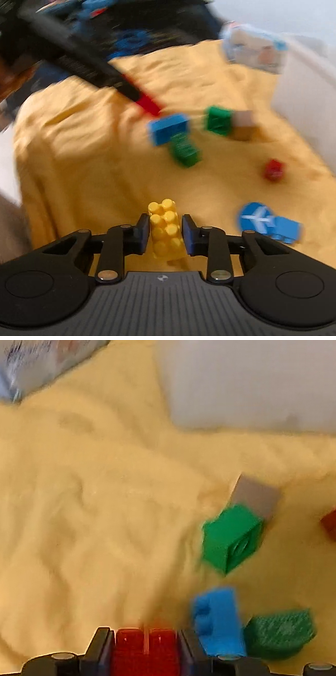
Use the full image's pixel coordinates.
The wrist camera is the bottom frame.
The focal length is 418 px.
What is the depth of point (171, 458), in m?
0.30
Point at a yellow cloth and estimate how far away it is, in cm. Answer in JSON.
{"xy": [5, 539], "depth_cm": 25.2}
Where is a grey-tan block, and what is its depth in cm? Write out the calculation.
Position in the image: (253, 495)
Edge pixels: (233, 488), (276, 506)
Apparent size = √((276 - 233)² + (506 - 488)²) = 47 px
True size ≈ 3.0 cm
Distance = focal length × true size / apparent size = 418 × 3.0 / 47 = 26.7 cm
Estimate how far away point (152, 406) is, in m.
0.36
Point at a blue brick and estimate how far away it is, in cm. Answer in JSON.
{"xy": [221, 621], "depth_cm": 20.9}
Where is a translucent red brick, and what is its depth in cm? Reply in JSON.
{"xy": [146, 667], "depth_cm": 13.3}
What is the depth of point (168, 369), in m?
0.34
